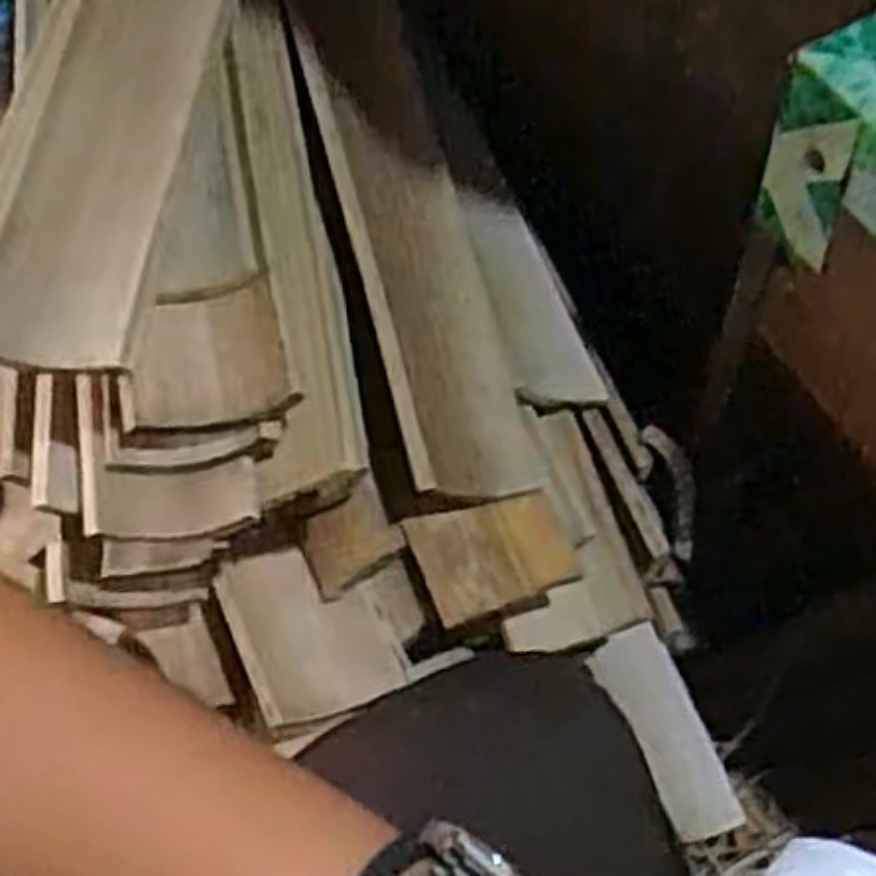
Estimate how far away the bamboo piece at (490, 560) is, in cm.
59.0
